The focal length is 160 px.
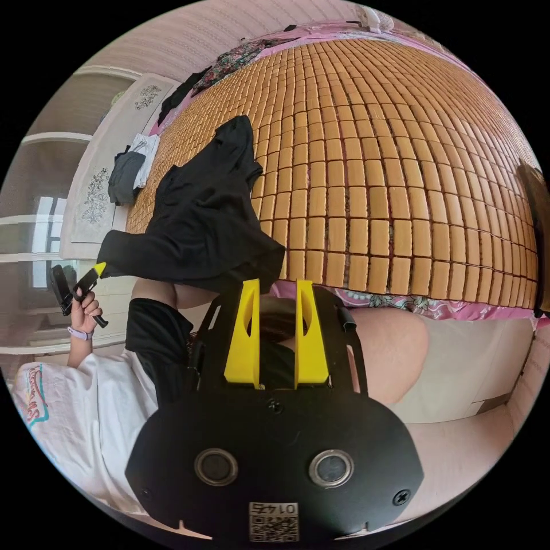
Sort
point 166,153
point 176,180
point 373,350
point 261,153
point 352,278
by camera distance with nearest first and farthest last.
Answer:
point 373,350
point 352,278
point 261,153
point 176,180
point 166,153

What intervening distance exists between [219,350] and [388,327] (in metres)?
0.165

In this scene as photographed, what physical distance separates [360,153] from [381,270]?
14.5 centimetres

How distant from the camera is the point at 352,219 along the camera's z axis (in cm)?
16.0

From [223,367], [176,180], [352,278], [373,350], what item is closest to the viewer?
[223,367]

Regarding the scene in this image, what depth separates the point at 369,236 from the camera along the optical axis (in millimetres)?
153

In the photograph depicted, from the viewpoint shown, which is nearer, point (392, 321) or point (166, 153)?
point (392, 321)

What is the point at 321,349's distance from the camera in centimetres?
6.7

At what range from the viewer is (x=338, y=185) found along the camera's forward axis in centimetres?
16.3

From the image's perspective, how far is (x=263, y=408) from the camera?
4.3 cm

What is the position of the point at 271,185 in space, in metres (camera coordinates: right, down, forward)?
(-0.006, -0.137, 0.209)

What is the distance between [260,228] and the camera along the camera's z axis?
220 millimetres

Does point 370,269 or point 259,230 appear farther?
point 259,230

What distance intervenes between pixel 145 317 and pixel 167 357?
0.450 ft

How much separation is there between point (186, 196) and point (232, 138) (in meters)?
0.156

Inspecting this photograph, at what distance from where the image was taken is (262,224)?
218mm

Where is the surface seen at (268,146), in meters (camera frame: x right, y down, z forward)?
(-0.011, -0.217, 0.210)

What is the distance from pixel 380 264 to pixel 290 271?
0.106 metres

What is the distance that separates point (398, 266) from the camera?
13.8cm

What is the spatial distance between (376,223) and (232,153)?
276mm

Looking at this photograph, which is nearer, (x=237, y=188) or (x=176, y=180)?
(x=237, y=188)

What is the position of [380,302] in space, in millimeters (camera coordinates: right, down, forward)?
(129, 27, 173)

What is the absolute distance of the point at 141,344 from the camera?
0.294 meters
